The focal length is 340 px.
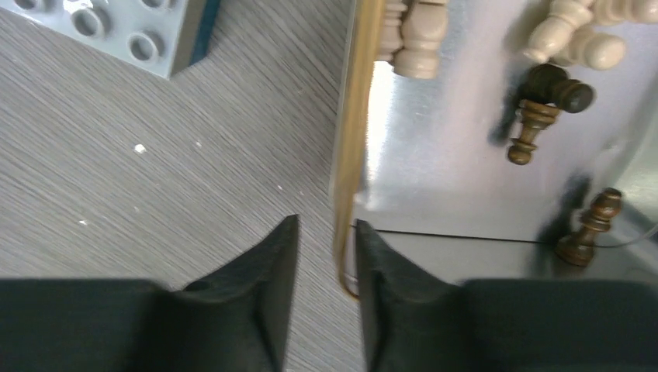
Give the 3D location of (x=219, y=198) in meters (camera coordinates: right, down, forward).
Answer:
(-0.059, 0.006, 0.178)

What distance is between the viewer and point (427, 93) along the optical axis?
0.15m

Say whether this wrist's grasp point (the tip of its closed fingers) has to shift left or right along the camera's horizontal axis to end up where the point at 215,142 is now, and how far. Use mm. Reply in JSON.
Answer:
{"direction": "left", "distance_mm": 53}

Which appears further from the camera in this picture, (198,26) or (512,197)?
(512,197)

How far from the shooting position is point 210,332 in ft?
0.16

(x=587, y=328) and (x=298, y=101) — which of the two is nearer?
(x=587, y=328)

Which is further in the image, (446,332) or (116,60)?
(116,60)

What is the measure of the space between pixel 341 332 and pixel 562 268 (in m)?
0.14

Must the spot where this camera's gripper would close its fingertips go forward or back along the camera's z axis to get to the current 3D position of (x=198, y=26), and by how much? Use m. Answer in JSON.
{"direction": "back", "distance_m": 0.032}

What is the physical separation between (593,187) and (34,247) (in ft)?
1.04

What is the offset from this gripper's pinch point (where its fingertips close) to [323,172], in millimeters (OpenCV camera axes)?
(-1, -24, 22)

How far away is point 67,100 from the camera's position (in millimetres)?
151

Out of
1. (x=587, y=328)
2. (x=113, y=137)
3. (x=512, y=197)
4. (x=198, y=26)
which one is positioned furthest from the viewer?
(x=512, y=197)

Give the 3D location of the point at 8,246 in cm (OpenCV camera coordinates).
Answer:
(-18.6, 3.4, 19.3)

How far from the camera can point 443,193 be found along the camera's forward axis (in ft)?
0.59

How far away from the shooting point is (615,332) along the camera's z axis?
3.1cm

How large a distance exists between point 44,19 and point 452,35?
5.63 inches

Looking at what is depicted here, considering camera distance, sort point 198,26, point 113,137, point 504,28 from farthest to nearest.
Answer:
point 113,137 → point 504,28 → point 198,26

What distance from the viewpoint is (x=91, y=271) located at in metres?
0.20

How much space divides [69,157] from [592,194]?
0.27 m

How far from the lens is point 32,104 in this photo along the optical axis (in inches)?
5.96

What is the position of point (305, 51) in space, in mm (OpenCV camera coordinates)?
(-11, -58, 142)

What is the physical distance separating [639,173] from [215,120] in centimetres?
21.8

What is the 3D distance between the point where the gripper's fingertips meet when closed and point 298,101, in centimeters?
5.7

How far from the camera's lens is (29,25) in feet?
0.45

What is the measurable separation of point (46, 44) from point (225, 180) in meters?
0.09

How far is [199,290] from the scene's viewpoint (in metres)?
0.07
